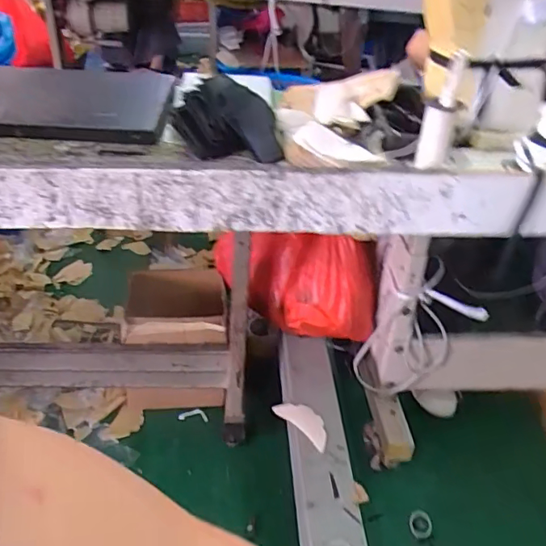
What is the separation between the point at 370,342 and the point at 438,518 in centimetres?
44.3

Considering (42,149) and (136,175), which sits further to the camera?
(42,149)

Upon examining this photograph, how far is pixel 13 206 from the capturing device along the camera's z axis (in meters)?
0.719

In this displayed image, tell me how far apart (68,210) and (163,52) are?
1.804 m

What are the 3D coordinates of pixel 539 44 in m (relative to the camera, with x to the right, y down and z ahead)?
(0.540, -0.464, 1.014)

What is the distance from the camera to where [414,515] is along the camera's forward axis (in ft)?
3.906

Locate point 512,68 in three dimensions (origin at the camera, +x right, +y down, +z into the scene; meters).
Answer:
(0.475, -0.407, 0.992)

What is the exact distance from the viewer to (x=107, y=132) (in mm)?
895

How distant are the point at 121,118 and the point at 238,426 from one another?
78.5 centimetres

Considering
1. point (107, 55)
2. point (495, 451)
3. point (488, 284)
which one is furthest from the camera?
point (107, 55)

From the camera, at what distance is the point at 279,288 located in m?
1.189

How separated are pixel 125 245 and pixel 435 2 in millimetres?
1277

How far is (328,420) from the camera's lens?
1065 mm

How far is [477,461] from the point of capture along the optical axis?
1.370 m

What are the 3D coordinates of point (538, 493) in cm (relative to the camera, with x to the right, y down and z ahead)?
(67.5, 56.0, 129.8)

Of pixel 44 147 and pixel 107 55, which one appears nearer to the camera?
pixel 44 147

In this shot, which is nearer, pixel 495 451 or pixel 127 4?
pixel 495 451

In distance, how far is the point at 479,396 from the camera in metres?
1.466

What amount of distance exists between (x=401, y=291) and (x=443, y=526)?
0.569 meters

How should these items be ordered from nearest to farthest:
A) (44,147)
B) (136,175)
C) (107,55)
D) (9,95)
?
1. (136,175)
2. (44,147)
3. (9,95)
4. (107,55)

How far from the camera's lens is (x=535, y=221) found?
799 mm

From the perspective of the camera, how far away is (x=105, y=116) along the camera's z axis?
94.3 centimetres

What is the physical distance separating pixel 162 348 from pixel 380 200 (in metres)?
0.671
